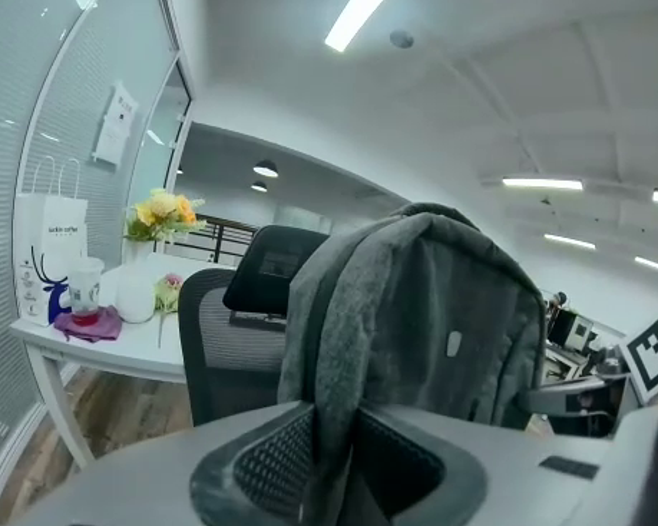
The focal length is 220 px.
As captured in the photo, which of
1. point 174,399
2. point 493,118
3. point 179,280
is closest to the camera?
point 179,280

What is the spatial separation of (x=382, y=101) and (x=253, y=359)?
4.066 metres

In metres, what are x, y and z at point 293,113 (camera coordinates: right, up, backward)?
(-0.529, 2.249, -2.954)

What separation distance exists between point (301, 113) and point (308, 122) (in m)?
0.168

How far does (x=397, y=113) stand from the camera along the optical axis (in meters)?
3.255

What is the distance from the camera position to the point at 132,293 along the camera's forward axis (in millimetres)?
422

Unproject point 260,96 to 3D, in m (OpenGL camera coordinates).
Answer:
(-0.984, 2.448, -2.733)

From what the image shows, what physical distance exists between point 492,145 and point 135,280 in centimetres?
487.8

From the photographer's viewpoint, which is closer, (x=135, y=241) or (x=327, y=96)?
(x=135, y=241)

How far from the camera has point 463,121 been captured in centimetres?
297.3

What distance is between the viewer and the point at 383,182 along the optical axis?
142.67 inches

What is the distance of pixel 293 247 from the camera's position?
41.2 centimetres

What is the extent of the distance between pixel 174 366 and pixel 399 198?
13.511ft

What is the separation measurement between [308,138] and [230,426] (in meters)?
3.657

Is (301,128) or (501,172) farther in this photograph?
(501,172)

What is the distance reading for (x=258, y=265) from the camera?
0.369m

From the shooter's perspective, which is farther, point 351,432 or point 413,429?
point 351,432

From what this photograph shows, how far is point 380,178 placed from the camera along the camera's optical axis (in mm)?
3589

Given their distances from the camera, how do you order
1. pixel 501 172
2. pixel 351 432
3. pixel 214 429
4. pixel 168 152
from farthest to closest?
pixel 501 172
pixel 168 152
pixel 351 432
pixel 214 429

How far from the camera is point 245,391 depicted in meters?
0.375

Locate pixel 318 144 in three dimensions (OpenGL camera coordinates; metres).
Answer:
(-0.155, 1.850, -3.190)

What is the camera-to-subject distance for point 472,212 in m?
4.352

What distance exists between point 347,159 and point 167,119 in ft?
8.324
